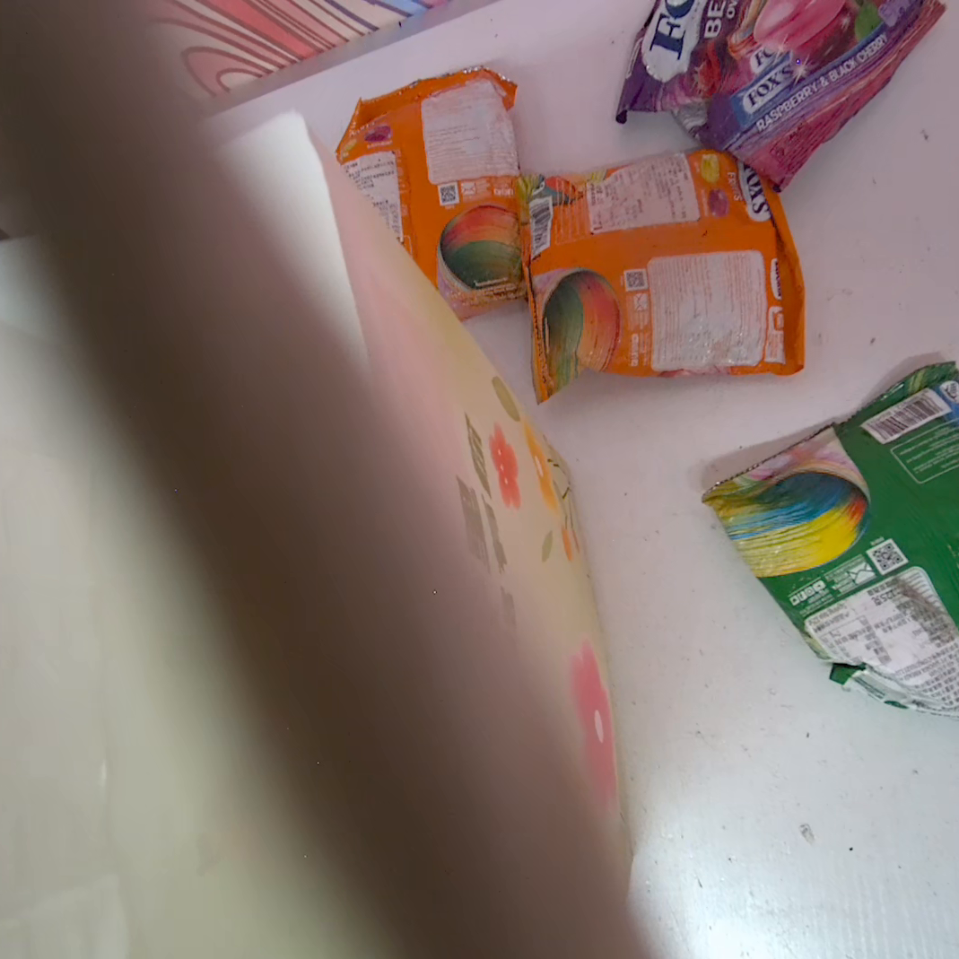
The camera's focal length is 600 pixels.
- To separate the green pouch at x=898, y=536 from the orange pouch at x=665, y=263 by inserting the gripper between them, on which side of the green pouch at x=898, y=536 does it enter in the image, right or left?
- Left
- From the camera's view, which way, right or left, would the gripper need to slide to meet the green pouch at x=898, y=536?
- Right
